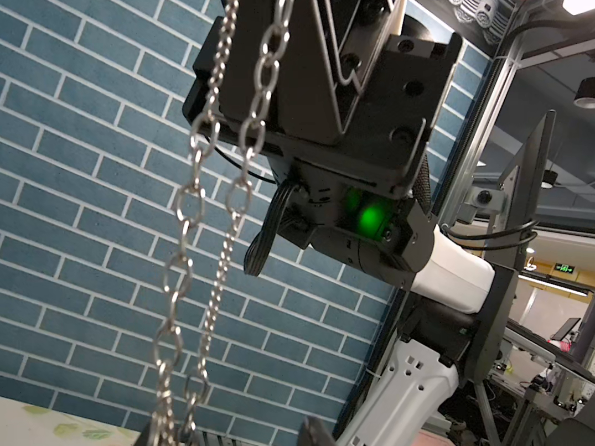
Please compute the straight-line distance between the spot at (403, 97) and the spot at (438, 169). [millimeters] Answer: About 693 mm.
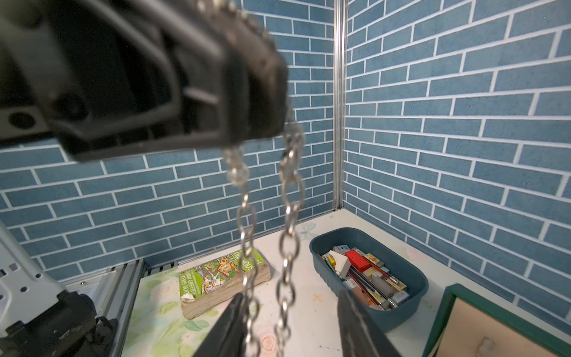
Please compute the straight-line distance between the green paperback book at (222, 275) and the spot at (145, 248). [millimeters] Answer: About 303 mm.
